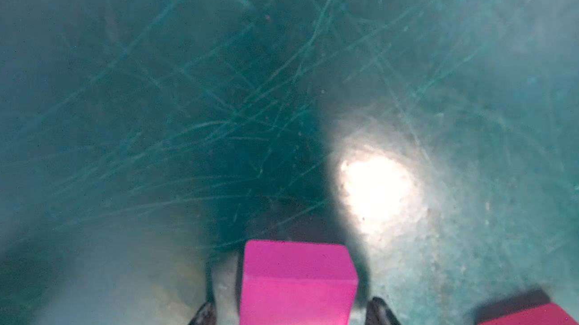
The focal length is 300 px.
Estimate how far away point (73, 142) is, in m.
0.073
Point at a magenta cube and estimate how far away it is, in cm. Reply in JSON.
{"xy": [300, 278], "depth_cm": 7.9}
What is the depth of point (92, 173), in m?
0.076
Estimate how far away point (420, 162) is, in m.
0.083
